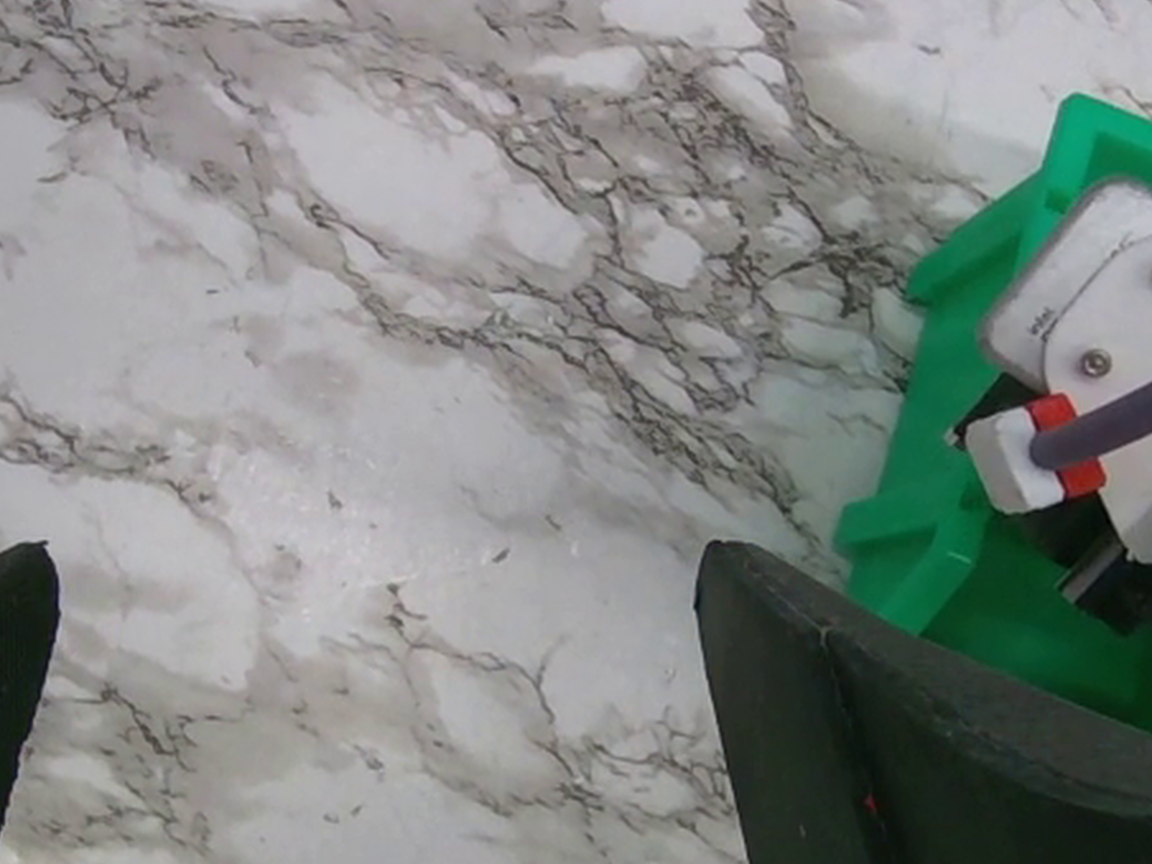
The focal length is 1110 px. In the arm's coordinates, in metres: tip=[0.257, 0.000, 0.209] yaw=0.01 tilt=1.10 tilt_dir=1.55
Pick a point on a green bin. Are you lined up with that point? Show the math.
Green bin: at (997, 605)
Spot straight below the gripper: (362, 634)
Error right in the image ≈ 0.206 m
Error up in the image ≈ 0.009 m
Image right, in the arm's axes = (cos(yaw), sin(yaw)) = (cos(0.01), sin(0.01)) = (1.000, 0.010)
Image up, in the arm's axes = (-sin(yaw), cos(yaw)) = (-0.010, 1.000)
Move = error right · image right + error up · image up = 0.206 · (1.000, 0.010) + 0.009 · (-0.010, 1.000) = (0.206, 0.011) m
New position = tip + move = (0.257, 0.000) + (0.206, 0.011) = (0.463, 0.011) m
Distance to move = √(0.206² + 0.011²) = 0.206 m
Lined up (within 0.02 m)? 0.206 ≥ 0.02, so no
